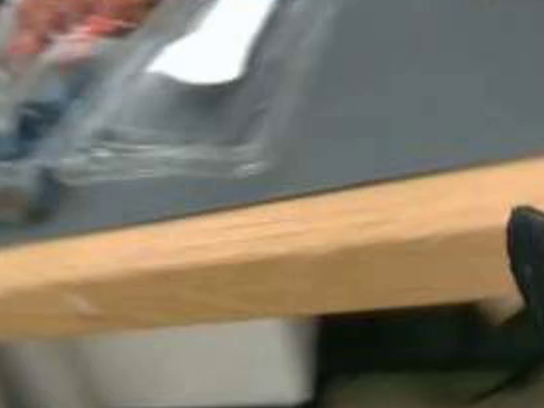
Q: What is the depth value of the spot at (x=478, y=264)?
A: 0.212 m
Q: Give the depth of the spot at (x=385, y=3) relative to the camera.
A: 0.374 m
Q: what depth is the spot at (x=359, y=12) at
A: 0.372 m
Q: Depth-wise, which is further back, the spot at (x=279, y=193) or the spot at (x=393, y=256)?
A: the spot at (x=279, y=193)
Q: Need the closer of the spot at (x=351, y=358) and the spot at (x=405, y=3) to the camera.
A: the spot at (x=405, y=3)
